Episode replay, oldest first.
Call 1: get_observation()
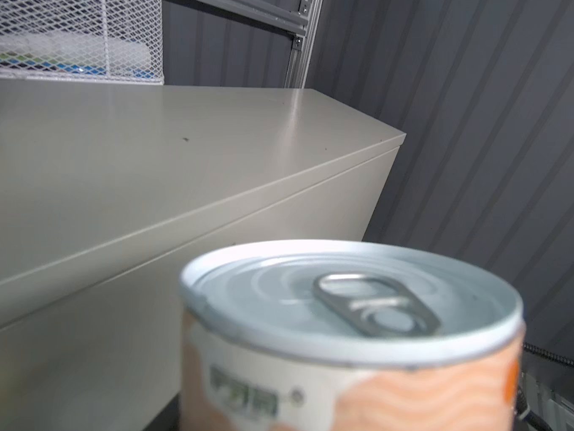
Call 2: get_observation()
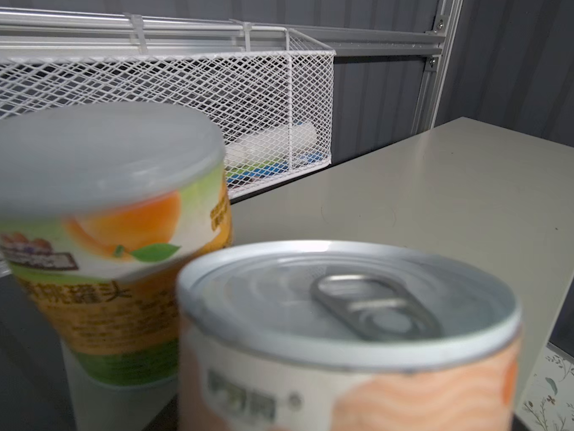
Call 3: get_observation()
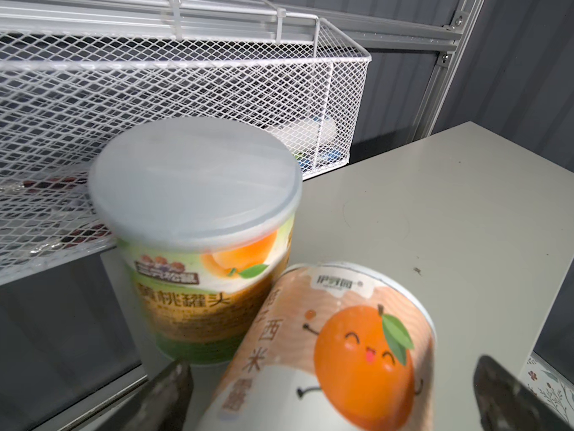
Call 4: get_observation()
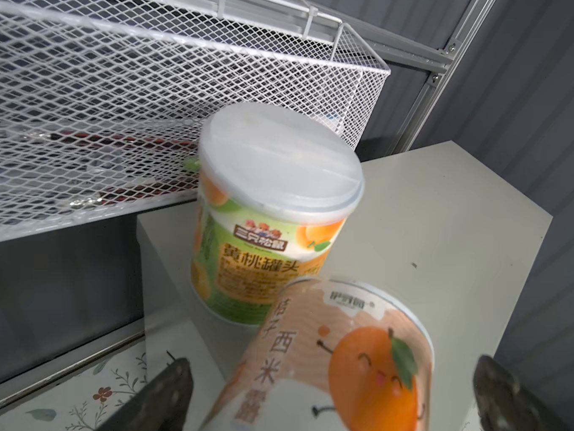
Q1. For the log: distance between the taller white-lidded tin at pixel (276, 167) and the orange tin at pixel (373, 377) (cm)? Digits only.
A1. 7.7

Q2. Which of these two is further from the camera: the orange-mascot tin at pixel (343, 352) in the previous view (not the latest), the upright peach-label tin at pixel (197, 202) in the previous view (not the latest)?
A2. upright peach-label tin

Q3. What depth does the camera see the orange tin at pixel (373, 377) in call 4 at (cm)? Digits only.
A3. 7.9

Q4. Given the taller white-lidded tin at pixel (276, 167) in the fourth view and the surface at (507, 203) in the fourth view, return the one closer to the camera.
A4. taller white-lidded tin at pixel (276, 167) in the fourth view

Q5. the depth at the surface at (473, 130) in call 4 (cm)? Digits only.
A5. 55.8

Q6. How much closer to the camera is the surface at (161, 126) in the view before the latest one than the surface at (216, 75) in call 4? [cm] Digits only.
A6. 4.1

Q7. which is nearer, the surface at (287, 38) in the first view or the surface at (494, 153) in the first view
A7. surface at (494, 153) in the first view

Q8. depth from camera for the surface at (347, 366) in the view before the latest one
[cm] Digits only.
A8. 7.7

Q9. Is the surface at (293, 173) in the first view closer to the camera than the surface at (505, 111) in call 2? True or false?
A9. true

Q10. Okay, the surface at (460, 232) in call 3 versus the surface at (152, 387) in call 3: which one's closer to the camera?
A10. surface at (152, 387) in call 3

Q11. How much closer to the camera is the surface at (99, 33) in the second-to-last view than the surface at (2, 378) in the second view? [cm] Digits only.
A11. 12.4

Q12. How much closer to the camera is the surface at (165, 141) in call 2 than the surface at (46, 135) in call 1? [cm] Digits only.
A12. 9.9

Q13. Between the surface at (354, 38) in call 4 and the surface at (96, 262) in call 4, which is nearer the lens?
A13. surface at (354, 38) in call 4

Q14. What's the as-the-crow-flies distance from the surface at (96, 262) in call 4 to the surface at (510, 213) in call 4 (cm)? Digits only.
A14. 55.5

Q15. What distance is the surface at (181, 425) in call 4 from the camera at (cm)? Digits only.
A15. 9.5

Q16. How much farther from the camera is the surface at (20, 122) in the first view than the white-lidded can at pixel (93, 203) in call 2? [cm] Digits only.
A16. 12.4

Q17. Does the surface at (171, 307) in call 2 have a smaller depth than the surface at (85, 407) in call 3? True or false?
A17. true

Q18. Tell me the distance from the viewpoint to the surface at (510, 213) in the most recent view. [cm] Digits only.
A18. 36.4

